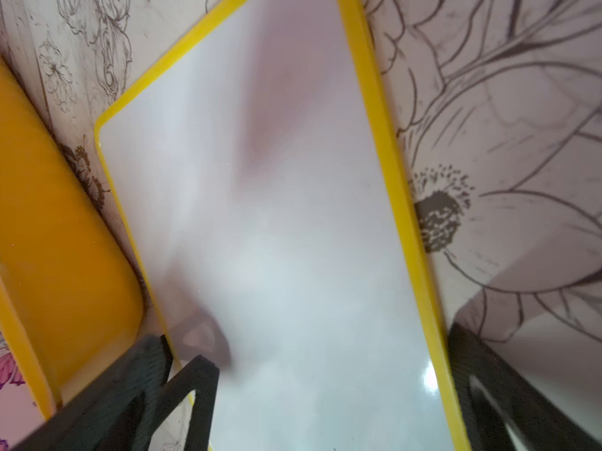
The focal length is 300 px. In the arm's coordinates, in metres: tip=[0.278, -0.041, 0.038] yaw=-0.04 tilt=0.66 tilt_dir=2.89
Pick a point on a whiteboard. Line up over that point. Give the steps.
Whiteboard: at (239, 148)
Going straight down, the gripper lands at: (350, 299)
Error right in the image: about -0.057 m
Error up in the image: about 0.049 m
Image right, in the arm's axes = (cos(yaw), sin(yaw)) = (cos(-0.04), sin(-0.04)) = (0.999, -0.040)
Image up, in the arm's axes = (-sin(yaw), cos(yaw)) = (0.040, 0.999)
Move = error right * image right + error up * image up = -0.057 * (0.999, -0.040) + 0.049 * (0.040, 0.999) = (-0.055, 0.051) m
Goal = tip + move = (0.278, -0.041) + (-0.055, 0.051) = (0.223, 0.010) m
Length of the move = sqrt((-0.055)^2 + 0.051^2) = 0.075 m
Already lined up (within 0.02 m)? 0.075 >= 0.02, so no
